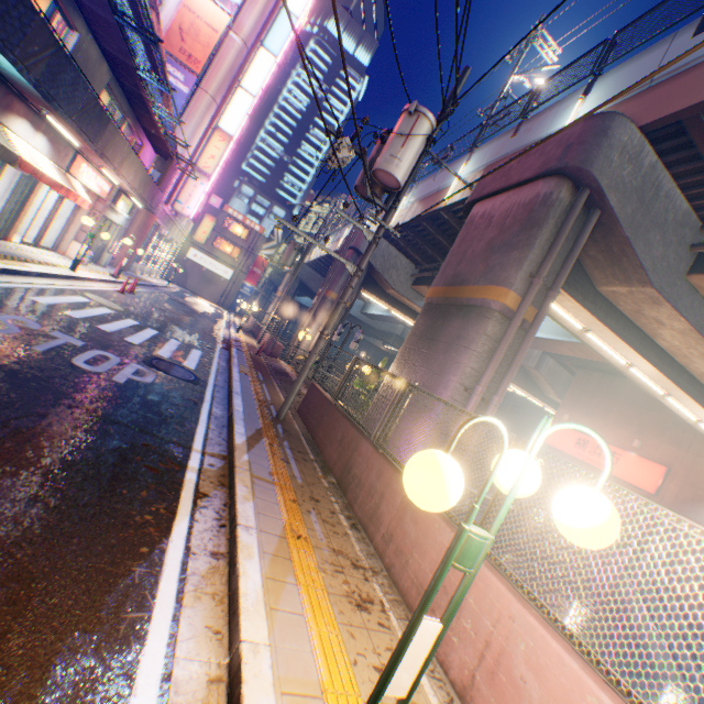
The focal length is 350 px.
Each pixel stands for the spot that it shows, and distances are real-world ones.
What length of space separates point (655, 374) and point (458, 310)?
7933mm

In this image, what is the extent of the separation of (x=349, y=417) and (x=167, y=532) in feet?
14.8

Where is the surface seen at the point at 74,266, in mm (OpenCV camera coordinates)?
(-10911, -3349, 13828)

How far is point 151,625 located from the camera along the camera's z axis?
253cm

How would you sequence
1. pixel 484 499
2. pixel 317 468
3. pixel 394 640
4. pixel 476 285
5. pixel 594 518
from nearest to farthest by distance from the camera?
pixel 594 518 → pixel 394 640 → pixel 317 468 → pixel 476 285 → pixel 484 499

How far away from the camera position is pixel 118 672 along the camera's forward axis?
215 centimetres

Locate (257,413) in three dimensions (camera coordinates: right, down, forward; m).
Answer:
(-2.20, 1.43, 8.23)

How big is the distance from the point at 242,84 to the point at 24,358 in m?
29.1

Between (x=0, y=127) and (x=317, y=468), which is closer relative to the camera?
(x=317, y=468)

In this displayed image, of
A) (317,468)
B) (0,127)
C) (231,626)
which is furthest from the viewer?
(0,127)

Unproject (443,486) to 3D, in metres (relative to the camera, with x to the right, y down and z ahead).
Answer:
(0.41, 0.60, 1.55)

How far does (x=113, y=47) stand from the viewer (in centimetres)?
1120

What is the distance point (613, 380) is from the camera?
72.2 ft

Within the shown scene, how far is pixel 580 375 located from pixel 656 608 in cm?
1358

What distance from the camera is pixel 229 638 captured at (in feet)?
8.84

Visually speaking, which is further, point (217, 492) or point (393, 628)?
point (217, 492)

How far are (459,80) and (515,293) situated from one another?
18.8ft

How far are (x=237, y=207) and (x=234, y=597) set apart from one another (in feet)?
268

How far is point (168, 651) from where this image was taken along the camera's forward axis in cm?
242

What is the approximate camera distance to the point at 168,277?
4747 cm

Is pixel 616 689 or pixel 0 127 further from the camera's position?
pixel 0 127

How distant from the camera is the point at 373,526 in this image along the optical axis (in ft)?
16.4

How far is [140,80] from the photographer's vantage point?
12484 millimetres
